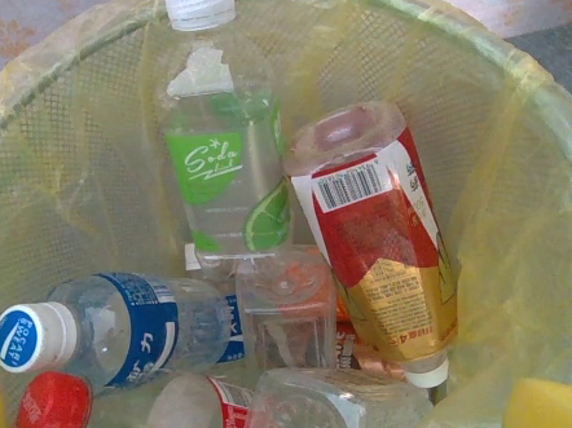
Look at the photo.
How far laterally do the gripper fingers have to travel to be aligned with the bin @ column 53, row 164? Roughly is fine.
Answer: Close to 11 centimetres left.
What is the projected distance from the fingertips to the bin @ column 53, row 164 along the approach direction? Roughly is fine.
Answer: 18 centimetres forward.
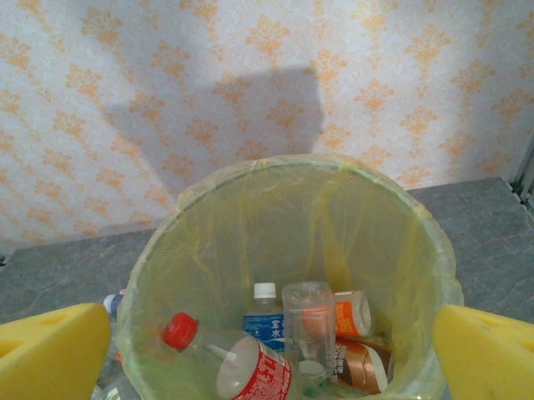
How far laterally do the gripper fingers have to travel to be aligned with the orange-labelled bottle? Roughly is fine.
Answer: Close to 10 centimetres right.
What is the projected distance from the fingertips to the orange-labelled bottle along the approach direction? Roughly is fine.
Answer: 24 centimetres forward.
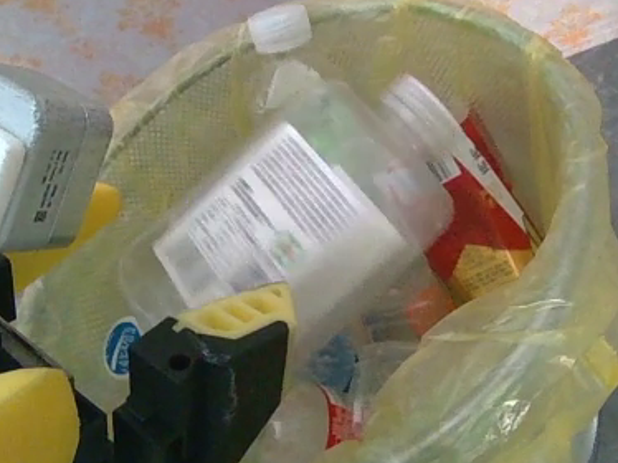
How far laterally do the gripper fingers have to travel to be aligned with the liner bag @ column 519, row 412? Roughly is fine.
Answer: Close to 4 centimetres right.
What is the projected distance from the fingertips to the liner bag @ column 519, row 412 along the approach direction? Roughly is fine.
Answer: 8 centimetres forward.
